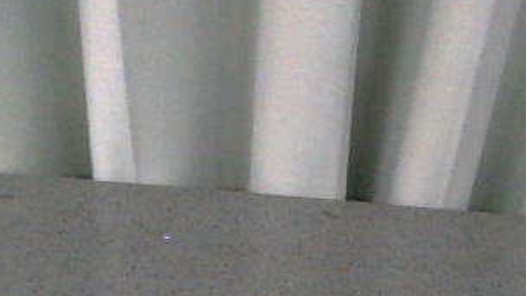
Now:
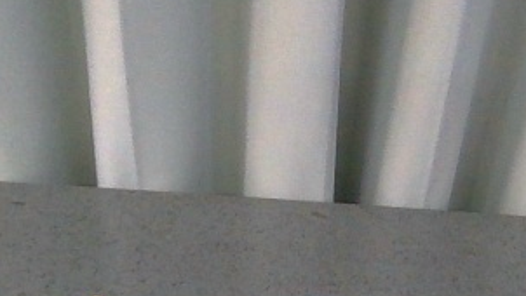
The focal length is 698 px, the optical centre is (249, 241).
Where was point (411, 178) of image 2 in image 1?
[430, 175]
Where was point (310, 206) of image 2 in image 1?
[321, 204]
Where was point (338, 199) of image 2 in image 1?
[351, 196]
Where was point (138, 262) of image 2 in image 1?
[134, 265]
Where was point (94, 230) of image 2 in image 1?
[88, 228]
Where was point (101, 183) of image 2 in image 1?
[97, 176]
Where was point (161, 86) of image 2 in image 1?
[161, 73]
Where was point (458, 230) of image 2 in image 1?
[480, 234]
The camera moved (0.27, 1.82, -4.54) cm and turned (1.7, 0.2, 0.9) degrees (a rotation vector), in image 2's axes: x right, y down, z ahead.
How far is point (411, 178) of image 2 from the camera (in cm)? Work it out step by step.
Match in image 1: (430, 175)
Lens distortion: small
Without the rotation = (430, 175) rotated by (-1.7, -0.2, -0.9) degrees = (426, 193)
Parallax in x = 426 - 411 = 15 px
Pixels from centre = 426 - 249 = 177 px
Depth = (focal length × move right - pixels from centre × move ahead) / parallax = (698 × 0.27 - 177 × (-4.54)) / 15 = (188.46 - (-803.58)) / 15 = 992.04 / 15 = 66.1 cm
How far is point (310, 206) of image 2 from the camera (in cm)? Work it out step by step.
Match in image 1: (321, 204)
Lens distortion: small
Without the rotation = (321, 204) rotated by (-1.7, -0.2, -0.9) degrees = (318, 224)
Parallax in y = 224 - 206 = 18 px
Pixels from centre = 224 - 241 = -17 px
Depth = (focal length × move down - pixels from centre × move ahead) / parallax = (698 × 1.82 - (-17) × (-4.54)) / 18 = (1270.36 - 77.18) / 18 = 1193.18 / 18 = 66.3 cm
